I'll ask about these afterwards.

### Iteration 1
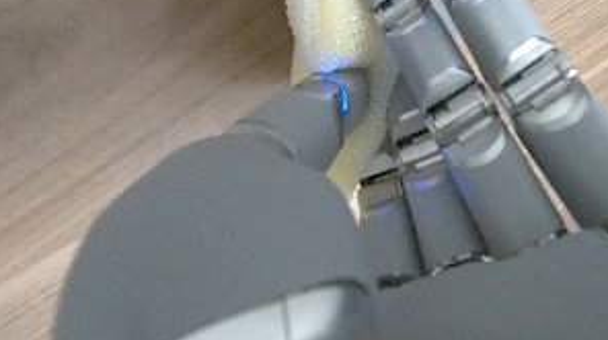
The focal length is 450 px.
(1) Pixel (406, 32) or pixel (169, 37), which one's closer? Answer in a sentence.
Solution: Pixel (406, 32) is in front.

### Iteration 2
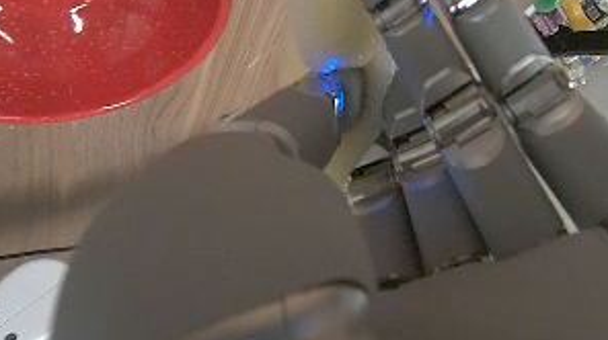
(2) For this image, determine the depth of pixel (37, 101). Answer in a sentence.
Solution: It's about 29.5cm away.
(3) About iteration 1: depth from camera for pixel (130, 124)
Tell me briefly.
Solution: 17.4cm from the camera.
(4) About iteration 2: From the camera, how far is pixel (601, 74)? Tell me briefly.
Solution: Roughly 192.5cm from the viewpoint.
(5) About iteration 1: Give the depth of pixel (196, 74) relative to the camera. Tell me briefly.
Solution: 17.6cm from the camera.
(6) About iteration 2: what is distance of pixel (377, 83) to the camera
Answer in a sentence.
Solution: It's roughly 13.6cm from the lens.
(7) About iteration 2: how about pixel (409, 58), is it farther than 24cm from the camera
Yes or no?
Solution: no
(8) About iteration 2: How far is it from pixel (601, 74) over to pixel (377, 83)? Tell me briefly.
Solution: Estimated: 226.8cm.
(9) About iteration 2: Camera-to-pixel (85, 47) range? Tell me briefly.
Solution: Approximately 30.7cm.
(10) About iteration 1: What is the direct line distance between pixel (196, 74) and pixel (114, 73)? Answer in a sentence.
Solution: That's roughly 2.8cm.
